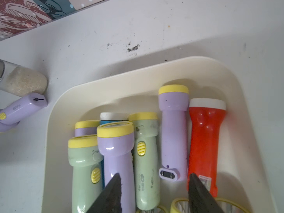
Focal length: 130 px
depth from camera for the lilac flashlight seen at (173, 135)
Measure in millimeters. 176 millimeters
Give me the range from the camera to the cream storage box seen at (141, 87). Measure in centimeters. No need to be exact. 21 centimeters
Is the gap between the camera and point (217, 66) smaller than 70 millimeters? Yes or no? No
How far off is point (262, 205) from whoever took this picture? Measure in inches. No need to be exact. 4 inches
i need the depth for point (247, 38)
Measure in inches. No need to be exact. 8 inches
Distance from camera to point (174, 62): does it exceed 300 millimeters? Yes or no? No
